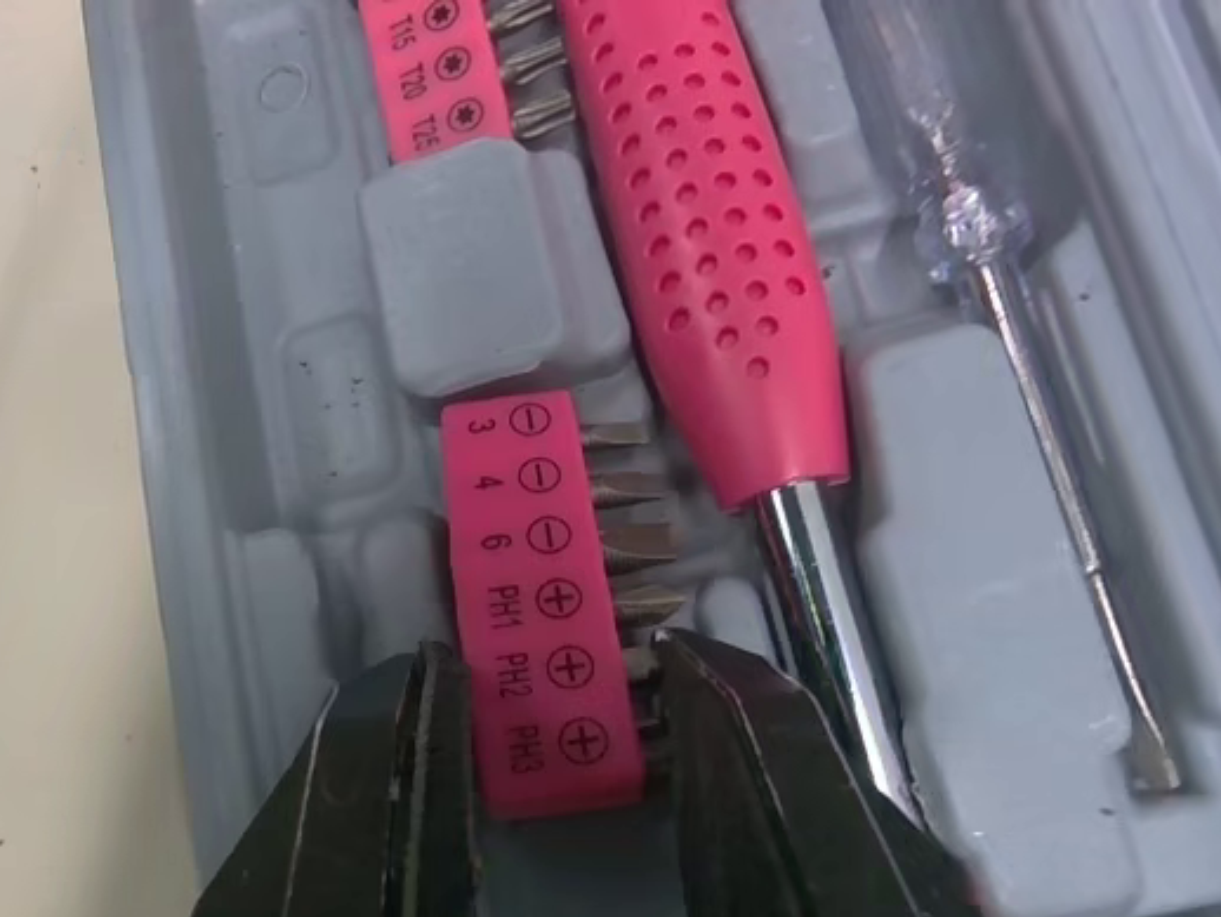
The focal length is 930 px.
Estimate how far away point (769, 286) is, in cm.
10.3
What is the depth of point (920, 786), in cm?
9.5
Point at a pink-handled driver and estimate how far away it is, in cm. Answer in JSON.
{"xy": [717, 239], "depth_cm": 10.5}
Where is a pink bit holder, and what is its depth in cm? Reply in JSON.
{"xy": [529, 590], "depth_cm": 10.2}
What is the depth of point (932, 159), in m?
0.111
